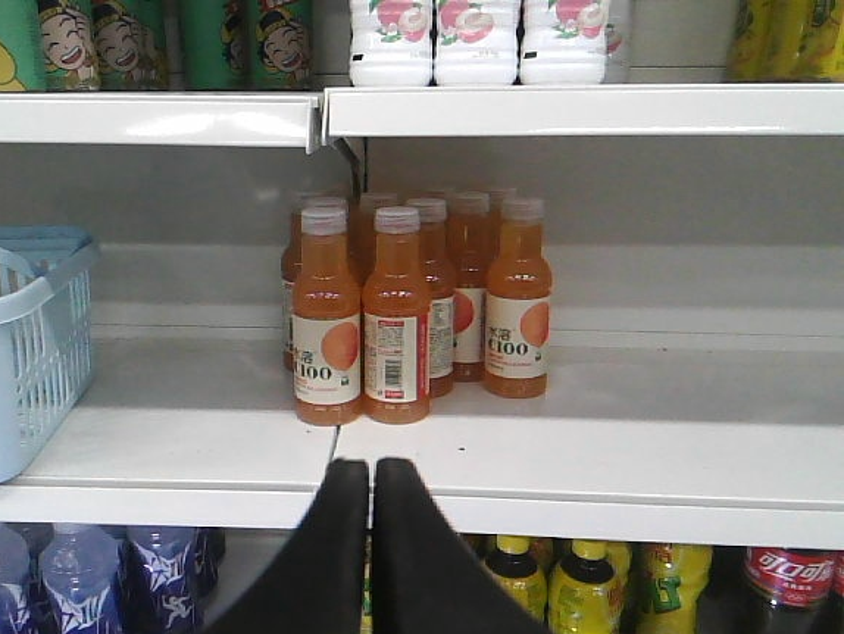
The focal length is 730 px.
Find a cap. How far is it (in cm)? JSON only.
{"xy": [394, 219], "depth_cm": 63.1}
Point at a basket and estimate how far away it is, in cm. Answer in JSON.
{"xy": [28, 278], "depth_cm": 56.5}
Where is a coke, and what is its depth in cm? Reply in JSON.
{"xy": [787, 584], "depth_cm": 71.7}
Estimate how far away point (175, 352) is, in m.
0.857
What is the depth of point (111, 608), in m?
0.724
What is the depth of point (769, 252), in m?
0.825
